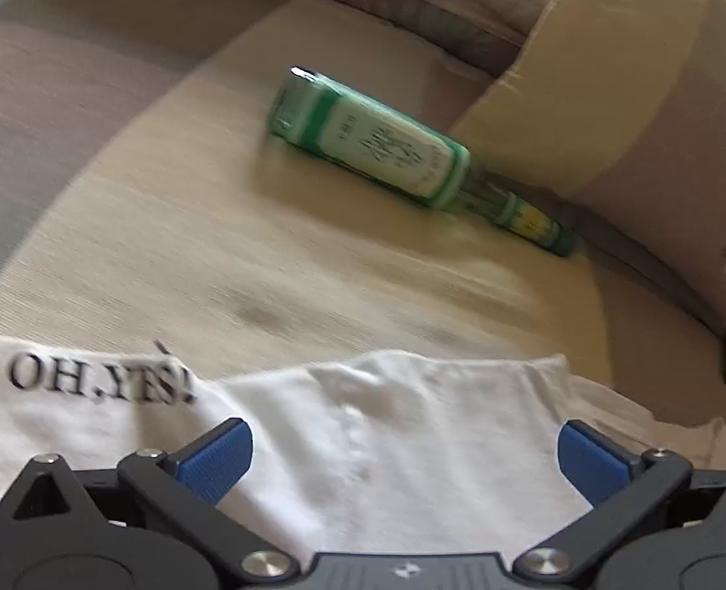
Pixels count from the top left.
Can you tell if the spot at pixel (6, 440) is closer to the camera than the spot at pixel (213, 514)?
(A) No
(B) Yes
A
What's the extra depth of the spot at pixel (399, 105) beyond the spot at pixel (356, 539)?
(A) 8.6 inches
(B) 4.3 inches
A
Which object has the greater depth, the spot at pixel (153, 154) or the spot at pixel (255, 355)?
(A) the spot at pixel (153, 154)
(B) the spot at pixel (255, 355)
A
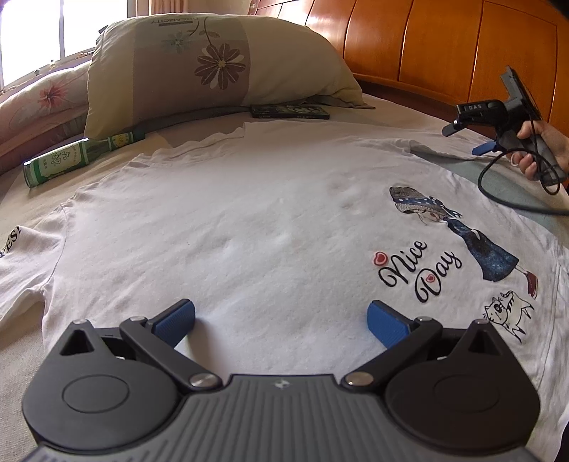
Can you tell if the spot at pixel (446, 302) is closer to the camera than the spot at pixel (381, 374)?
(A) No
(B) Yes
A
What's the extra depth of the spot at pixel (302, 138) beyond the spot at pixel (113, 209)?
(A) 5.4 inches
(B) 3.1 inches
A
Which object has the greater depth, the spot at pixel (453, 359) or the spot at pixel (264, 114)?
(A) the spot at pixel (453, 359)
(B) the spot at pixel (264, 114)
B
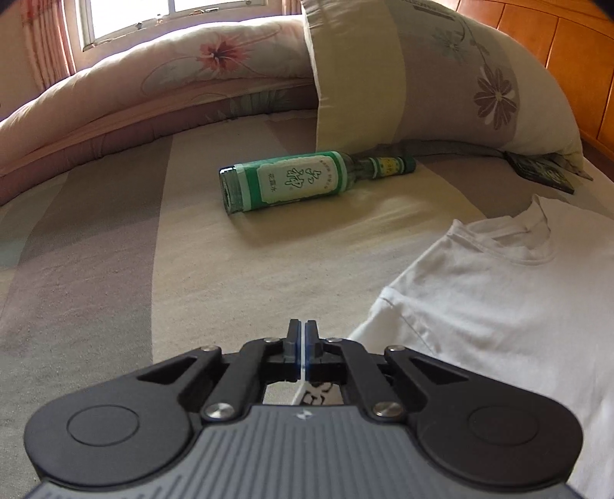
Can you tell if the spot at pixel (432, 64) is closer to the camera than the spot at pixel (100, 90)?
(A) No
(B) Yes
B
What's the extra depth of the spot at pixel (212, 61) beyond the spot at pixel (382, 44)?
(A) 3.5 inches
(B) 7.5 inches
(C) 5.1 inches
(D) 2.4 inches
A
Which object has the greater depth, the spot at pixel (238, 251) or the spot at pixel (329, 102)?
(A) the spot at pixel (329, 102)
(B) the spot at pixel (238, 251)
A
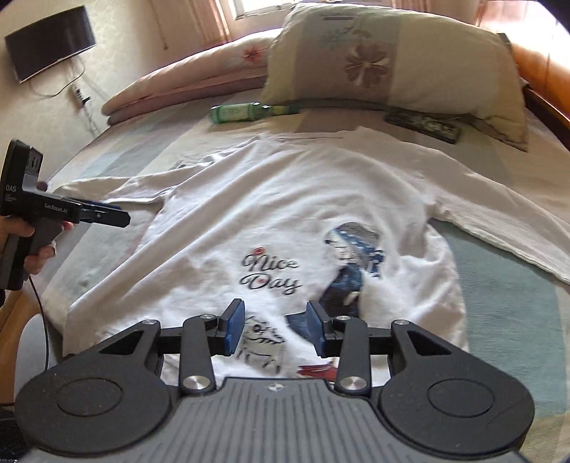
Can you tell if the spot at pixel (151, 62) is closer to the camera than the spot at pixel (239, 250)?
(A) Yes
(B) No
B
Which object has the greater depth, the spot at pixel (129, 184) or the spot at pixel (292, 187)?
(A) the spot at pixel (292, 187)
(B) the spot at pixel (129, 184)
B
